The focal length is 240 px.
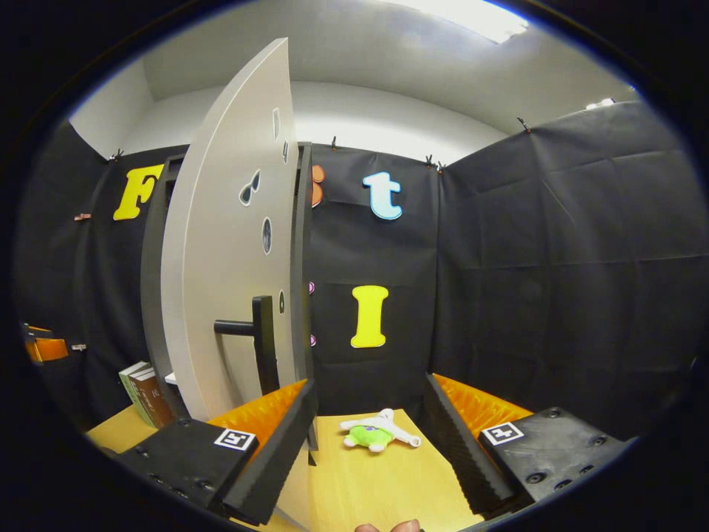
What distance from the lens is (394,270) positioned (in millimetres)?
1043

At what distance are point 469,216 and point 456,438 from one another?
1062 millimetres

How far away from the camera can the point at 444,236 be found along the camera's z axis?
112.2 cm

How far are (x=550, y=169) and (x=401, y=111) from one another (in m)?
1.048

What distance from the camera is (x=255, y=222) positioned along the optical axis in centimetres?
23.6

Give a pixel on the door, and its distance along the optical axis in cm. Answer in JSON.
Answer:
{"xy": [225, 266], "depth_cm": 16.9}

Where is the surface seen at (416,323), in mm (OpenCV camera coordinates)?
(292, 308, 1065)

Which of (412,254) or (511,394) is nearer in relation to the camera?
(511,394)

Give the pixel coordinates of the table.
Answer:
[369, 488]

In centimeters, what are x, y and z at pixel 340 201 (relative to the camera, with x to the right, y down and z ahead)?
(-6.0, -31.5, 98.0)

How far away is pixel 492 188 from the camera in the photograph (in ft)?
2.674

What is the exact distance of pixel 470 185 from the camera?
3.089ft

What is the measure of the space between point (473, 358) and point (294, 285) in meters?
0.859

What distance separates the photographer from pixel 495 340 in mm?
761

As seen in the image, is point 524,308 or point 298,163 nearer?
point 298,163

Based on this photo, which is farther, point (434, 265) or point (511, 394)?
point (434, 265)

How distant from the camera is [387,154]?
1.099 metres

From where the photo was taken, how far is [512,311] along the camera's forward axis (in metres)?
0.712

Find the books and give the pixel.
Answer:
[140,384]

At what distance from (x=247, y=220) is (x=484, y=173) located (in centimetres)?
101.8
